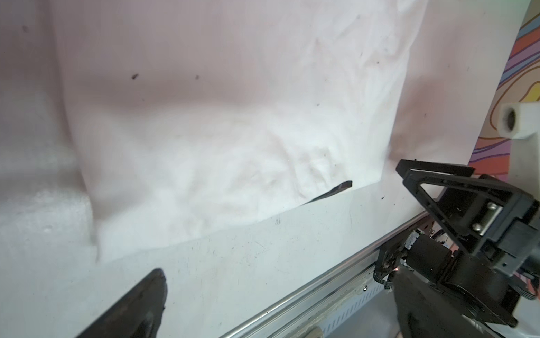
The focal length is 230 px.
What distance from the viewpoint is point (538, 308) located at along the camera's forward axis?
0.322 metres

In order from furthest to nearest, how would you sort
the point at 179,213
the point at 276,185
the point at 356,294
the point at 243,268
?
the point at 356,294, the point at 243,268, the point at 276,185, the point at 179,213

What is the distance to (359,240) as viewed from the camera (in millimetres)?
328

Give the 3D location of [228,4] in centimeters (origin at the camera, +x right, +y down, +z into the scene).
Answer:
(-2.2, -8.2, 12.0)

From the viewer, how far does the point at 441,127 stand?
358mm

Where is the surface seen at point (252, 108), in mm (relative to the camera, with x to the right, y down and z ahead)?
(-11, -37, 150)

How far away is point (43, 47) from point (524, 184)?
1.202ft

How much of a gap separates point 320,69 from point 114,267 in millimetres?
179

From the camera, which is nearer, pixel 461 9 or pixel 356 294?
pixel 461 9

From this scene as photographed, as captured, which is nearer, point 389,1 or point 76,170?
point 76,170

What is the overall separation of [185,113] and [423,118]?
319mm

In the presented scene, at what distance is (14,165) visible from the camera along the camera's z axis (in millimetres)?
104

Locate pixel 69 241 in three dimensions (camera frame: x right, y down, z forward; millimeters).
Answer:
(-103, 34, 127)

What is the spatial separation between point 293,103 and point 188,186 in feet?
0.291

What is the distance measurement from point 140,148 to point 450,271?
1.477 feet

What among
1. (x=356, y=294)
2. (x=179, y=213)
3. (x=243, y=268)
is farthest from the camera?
(x=356, y=294)

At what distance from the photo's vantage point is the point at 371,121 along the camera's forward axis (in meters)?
0.228

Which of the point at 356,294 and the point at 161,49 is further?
the point at 356,294

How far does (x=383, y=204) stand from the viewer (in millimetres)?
330

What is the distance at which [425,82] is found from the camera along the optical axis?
0.274 metres

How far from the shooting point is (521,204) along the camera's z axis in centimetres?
18.9

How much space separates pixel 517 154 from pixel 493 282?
0.205m

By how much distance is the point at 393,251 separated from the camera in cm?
39.8
